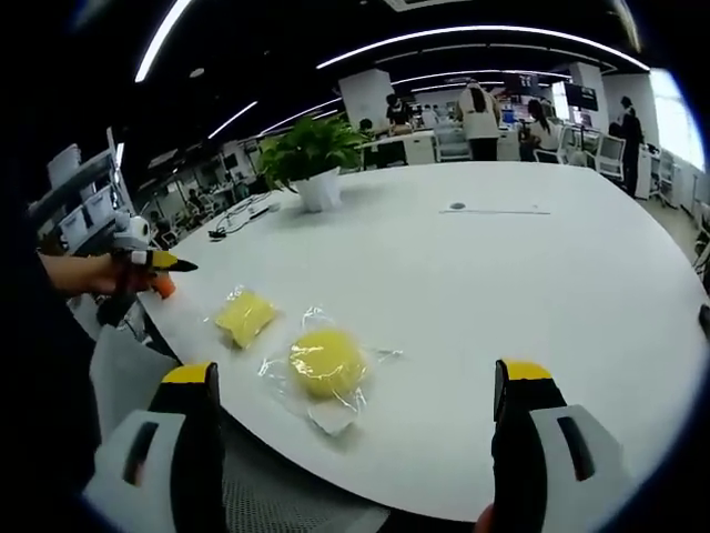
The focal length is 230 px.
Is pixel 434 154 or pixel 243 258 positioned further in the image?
pixel 434 154

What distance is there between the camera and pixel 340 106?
5081 mm

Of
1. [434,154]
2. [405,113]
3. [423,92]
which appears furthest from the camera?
[423,92]

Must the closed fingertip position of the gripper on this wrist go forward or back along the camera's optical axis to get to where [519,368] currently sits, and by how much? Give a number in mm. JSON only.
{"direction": "back", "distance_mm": 49}

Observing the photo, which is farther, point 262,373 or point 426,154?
point 426,154

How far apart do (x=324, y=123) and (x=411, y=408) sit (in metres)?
0.751

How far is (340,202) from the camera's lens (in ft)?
2.646

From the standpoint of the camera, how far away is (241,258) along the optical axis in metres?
0.643

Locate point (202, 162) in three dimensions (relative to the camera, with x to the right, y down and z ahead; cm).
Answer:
(-412.5, -266.1, 485.6)

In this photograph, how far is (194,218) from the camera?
16.629 feet

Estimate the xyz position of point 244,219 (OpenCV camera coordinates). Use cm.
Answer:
(-56.5, -21.6, 107.3)

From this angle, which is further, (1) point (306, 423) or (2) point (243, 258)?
(2) point (243, 258)

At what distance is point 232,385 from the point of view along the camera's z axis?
26.1cm

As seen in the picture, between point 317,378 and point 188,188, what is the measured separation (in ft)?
22.108

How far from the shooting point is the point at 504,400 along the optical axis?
0.213 feet

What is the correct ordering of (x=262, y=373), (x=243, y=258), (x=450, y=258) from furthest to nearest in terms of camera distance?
(x=243, y=258) → (x=450, y=258) → (x=262, y=373)

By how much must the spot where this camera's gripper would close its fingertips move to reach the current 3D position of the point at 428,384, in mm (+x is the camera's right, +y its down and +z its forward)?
(64, 72, 83)

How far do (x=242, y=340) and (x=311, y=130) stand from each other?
1.994 ft

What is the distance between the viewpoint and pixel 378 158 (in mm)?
3486

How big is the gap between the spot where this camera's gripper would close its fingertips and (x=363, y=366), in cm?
12.6

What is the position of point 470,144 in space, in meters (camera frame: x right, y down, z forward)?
(1.321, -1.352, 2.223)

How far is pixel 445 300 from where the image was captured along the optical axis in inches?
12.03

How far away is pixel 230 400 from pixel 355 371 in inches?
7.20

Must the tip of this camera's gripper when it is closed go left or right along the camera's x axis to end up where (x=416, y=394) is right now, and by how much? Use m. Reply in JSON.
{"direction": "right", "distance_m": 0.050}

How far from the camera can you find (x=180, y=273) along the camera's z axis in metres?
0.723

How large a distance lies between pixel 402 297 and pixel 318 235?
1.118 feet

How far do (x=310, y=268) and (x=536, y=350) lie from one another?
1.385 ft
